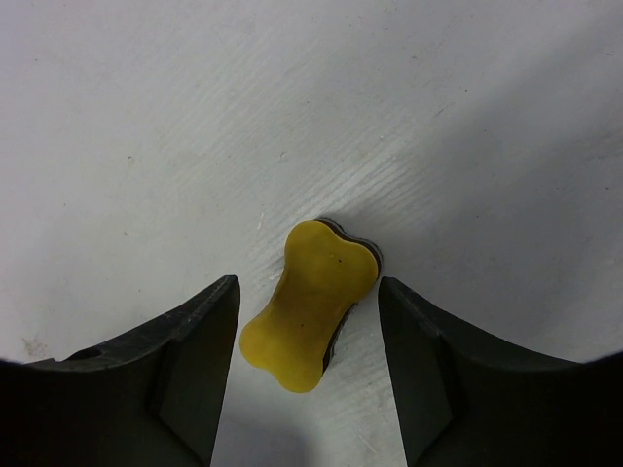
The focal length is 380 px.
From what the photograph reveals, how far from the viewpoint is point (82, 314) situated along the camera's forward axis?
0.22 metres

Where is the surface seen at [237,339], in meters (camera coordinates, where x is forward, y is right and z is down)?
(0.188, -0.036, 0.053)

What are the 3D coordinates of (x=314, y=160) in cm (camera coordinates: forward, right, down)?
(16.5, 0.2, -3.1)

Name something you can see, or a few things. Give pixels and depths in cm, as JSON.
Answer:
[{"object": "small yellow bone-shaped eraser", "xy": [310, 304], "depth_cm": 15.4}]

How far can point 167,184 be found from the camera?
7.49 inches

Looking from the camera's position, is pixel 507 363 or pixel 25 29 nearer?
pixel 507 363

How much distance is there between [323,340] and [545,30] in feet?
0.46

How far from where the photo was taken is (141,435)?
67 millimetres

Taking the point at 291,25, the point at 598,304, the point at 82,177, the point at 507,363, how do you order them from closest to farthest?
1. the point at 507,363
2. the point at 598,304
3. the point at 291,25
4. the point at 82,177

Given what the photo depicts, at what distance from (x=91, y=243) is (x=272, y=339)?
0.404ft

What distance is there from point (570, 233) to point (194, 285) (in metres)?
0.17

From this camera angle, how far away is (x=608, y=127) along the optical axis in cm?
13.1

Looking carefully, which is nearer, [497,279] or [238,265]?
[497,279]

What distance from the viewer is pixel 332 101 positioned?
0.525ft

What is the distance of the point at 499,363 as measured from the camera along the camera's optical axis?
0.206 feet

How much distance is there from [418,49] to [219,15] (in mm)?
90

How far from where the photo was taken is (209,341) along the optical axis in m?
0.11

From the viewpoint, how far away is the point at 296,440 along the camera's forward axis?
0.18 m
